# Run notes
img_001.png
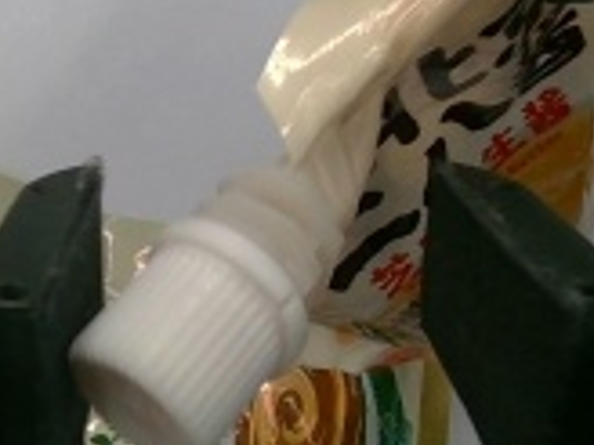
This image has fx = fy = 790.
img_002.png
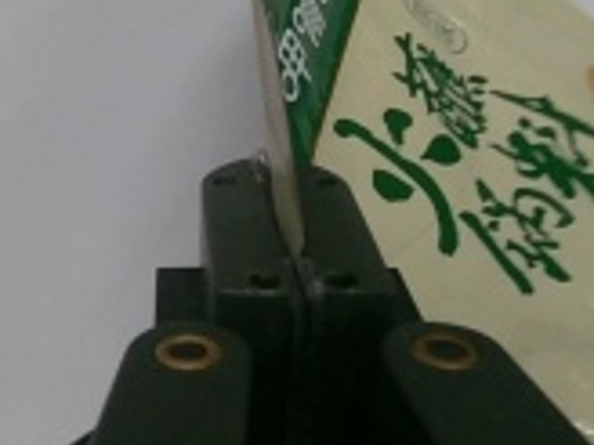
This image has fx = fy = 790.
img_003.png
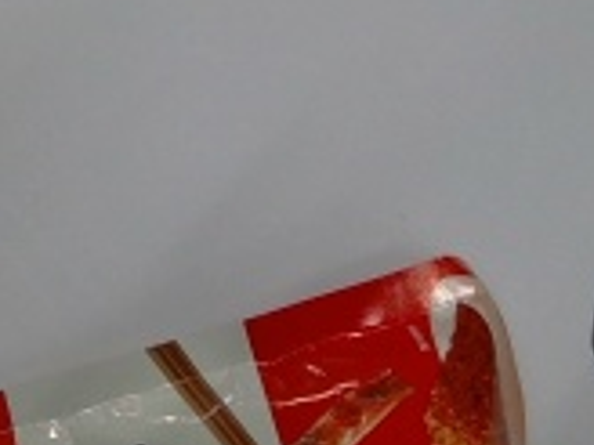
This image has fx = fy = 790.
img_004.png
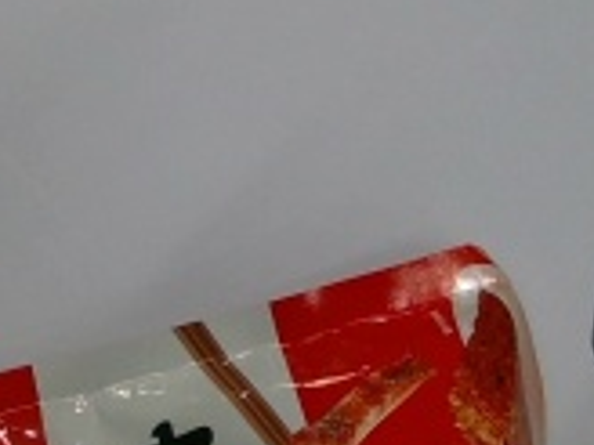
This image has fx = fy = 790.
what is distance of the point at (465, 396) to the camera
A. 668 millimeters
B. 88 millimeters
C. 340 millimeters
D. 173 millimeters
D
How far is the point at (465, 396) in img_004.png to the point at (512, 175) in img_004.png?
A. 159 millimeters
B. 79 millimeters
B
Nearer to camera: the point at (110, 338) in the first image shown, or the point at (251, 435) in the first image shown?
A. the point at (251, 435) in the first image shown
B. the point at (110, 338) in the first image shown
B
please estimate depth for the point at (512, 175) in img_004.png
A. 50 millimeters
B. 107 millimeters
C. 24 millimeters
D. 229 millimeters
D
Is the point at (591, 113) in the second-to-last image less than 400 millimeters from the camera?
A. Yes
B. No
A
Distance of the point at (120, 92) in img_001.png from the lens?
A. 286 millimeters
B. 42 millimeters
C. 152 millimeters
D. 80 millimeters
A
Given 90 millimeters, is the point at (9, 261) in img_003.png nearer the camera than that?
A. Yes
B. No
B
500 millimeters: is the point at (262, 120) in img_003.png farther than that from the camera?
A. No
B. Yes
A
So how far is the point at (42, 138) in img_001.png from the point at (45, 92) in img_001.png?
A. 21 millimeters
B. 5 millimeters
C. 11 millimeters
A
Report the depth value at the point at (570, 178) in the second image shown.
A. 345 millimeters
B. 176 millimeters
B
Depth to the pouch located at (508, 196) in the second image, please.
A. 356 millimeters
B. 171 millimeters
B
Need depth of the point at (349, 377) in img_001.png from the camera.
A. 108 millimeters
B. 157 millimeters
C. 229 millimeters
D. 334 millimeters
C
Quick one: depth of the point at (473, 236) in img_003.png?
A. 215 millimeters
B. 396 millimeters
A
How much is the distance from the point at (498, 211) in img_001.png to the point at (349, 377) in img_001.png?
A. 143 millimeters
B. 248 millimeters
A
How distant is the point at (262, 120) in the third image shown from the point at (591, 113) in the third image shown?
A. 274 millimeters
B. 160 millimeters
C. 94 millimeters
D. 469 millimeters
C
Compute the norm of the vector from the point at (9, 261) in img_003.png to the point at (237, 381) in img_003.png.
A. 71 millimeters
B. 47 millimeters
A
